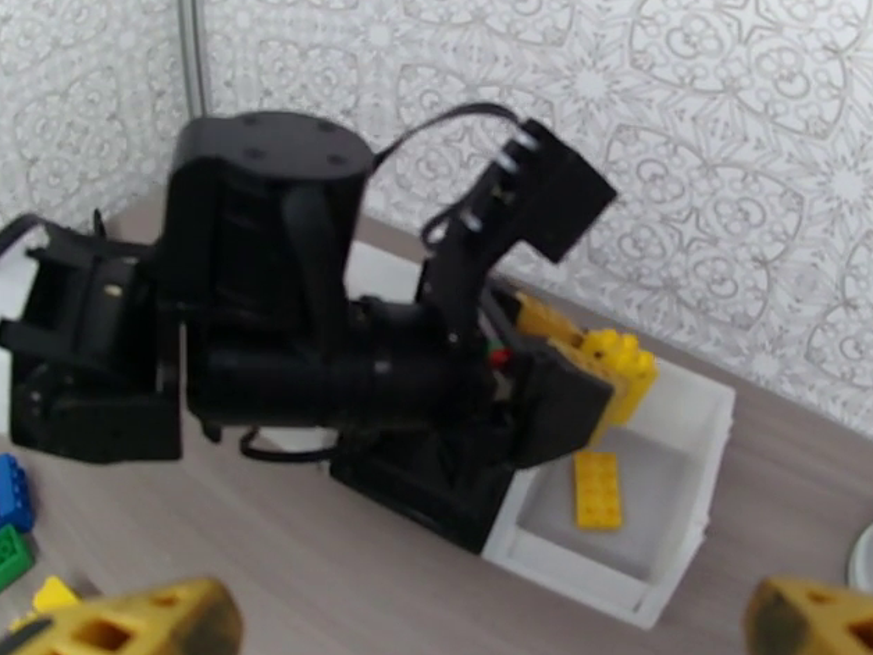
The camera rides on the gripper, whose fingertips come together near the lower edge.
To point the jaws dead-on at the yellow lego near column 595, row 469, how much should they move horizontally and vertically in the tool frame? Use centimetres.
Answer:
right 7.1, down 20.1
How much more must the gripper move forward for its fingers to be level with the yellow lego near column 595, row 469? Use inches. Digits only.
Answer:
10.8
